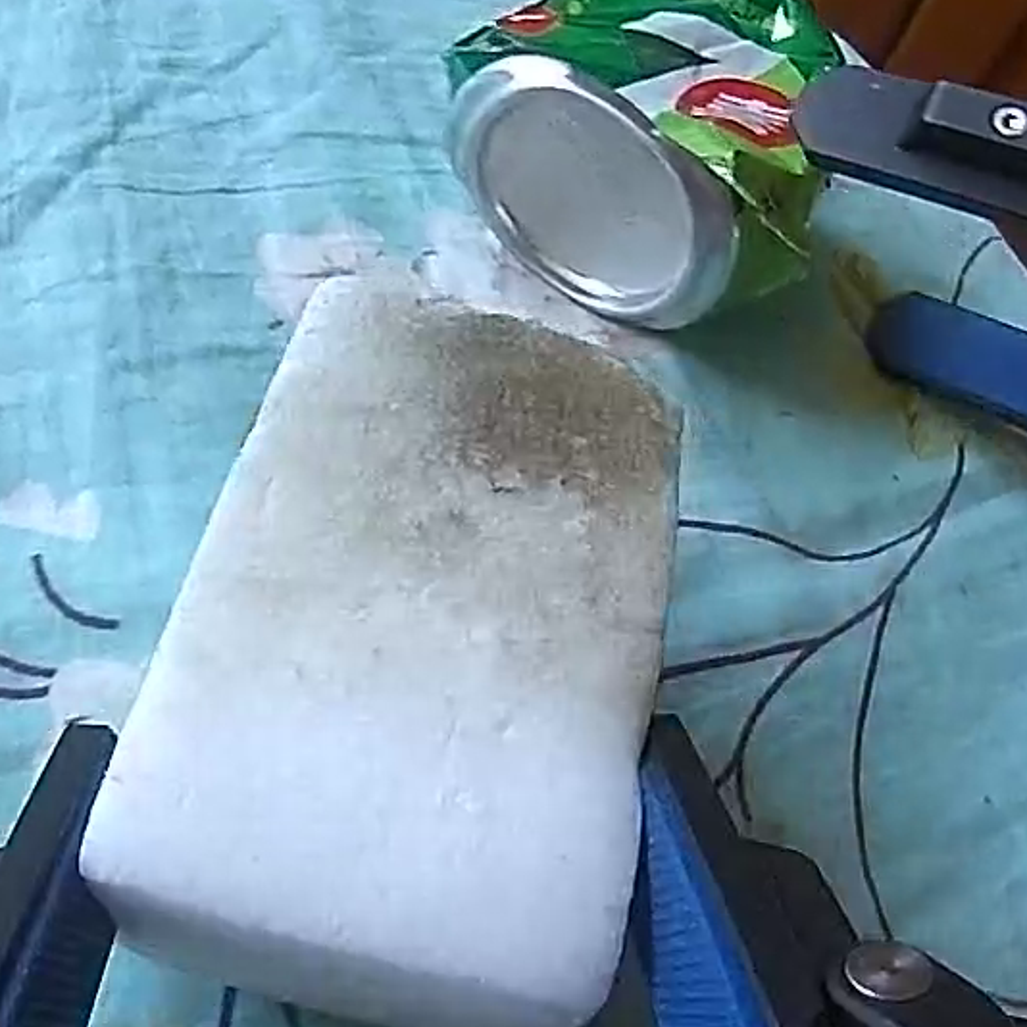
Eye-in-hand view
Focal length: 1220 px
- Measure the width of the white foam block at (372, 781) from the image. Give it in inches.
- roughly 1.8 in
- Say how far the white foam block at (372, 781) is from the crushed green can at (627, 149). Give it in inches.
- approx 4.5 in
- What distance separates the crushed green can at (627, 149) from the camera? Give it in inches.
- It's roughly 7.0 in from the lens.
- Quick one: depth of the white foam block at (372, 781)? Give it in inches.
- The white foam block at (372, 781) sits about 4.0 in away.
